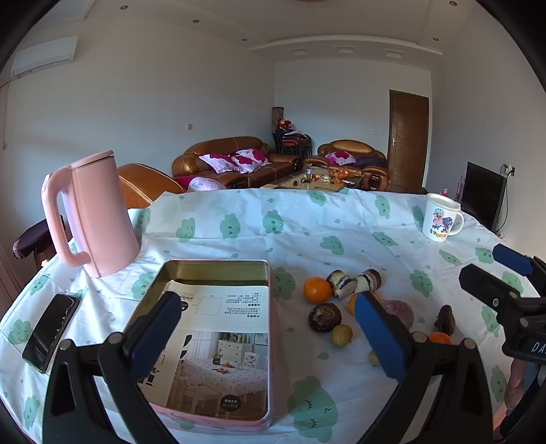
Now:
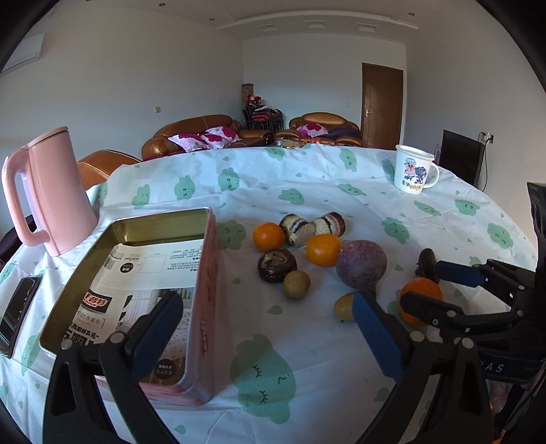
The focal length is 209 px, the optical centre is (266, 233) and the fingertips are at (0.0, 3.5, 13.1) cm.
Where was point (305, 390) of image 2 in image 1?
[345, 418]
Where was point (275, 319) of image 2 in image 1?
[323, 363]
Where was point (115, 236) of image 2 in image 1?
[168, 273]
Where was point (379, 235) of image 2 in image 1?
[408, 289]
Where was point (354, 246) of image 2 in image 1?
[390, 307]
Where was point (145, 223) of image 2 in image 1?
[201, 266]
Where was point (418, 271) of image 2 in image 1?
[437, 323]
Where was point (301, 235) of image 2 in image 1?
[345, 290]
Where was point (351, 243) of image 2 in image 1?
[388, 303]
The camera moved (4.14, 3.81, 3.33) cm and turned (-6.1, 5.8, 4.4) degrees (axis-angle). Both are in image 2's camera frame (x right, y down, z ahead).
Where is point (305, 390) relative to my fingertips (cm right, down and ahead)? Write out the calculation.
Match in image 1: (345, 418)
Lens distortion: too large to triangulate
Depth ≈ 11.1 cm
Right of the camera ≈ 2.7 cm
Down from the camera ≈ 10.7 cm
Offset = (right, down, depth) - fingertips = (2.7, 10.7, 11.1) - (0.0, 3.5, 13.1) = (2.7, 7.2, -2.0) cm
Would the fingertips close on that exact spot? no
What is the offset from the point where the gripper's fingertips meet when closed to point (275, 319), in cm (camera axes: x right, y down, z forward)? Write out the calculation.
Match in image 1: (323, 363)
Lens distortion: too large to triangulate
Depth ≈ 16.4 cm
Right of the camera ≈ 0.8 cm
Down from the camera ≈ 7.1 cm
Offset = (right, down, depth) - fingertips = (0.8, 7.1, 16.4) - (0.0, 3.5, 13.1) = (0.8, 3.6, 3.3) cm
Would the fingertips close on that exact spot? no
